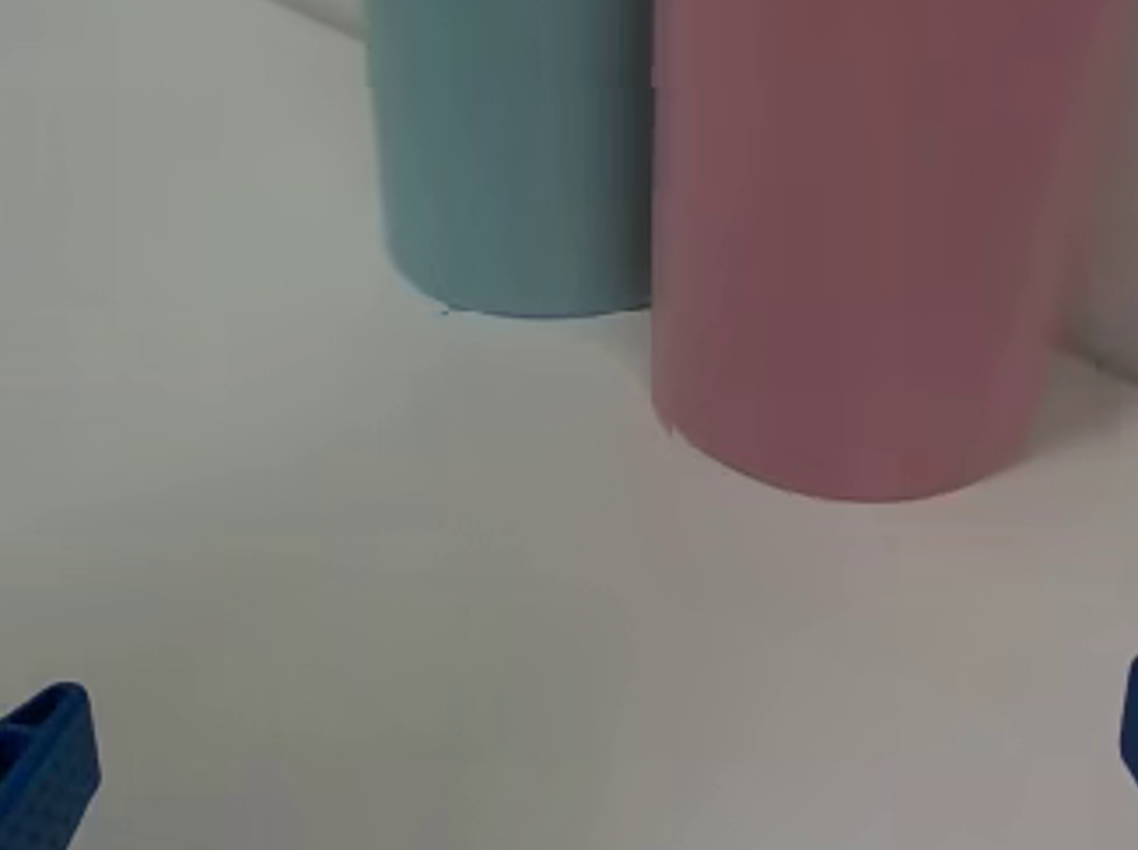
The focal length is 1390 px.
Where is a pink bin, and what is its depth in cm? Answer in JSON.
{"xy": [891, 117], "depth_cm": 40.3}
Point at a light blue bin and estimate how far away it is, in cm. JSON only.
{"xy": [512, 1], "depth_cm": 50.3}
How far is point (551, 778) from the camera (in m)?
0.386
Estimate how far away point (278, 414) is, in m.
0.525
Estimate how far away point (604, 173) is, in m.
0.547
